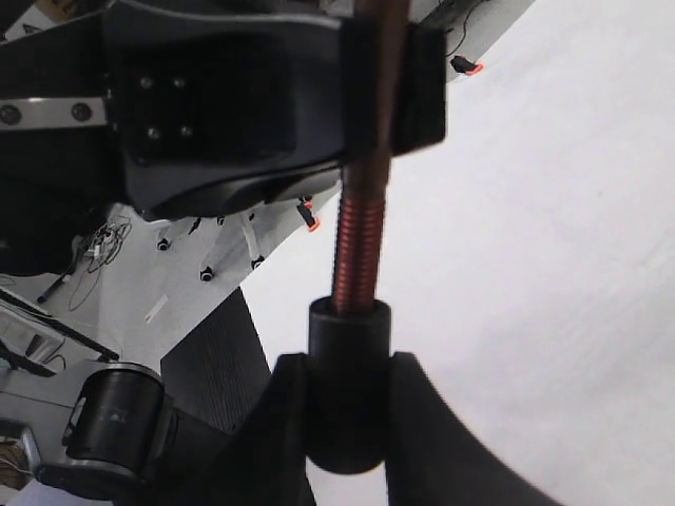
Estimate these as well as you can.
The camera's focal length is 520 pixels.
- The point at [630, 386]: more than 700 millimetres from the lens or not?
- No.
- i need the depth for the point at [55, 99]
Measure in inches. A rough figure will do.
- 5 inches.
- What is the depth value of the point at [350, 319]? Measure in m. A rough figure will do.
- 0.10 metres.
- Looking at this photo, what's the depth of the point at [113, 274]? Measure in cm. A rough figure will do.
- 345 centimetres.
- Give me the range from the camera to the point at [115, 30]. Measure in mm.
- 119 millimetres.
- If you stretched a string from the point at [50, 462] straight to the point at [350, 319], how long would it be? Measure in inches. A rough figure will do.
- 15 inches.
